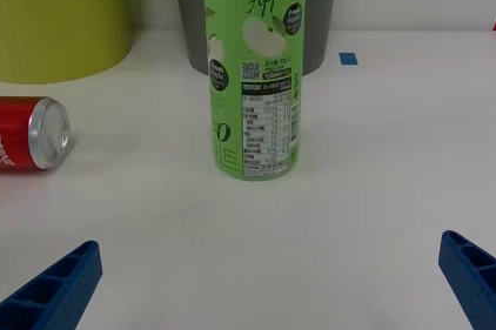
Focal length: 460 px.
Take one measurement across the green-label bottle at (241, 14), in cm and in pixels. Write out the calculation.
Real size ≈ 6.1 cm
Endpoints: (206, 14), (303, 14)
Apparent size = 303 − 206 = 97 px
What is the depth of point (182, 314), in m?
0.236
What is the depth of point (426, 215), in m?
0.304
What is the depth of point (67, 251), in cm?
27.3
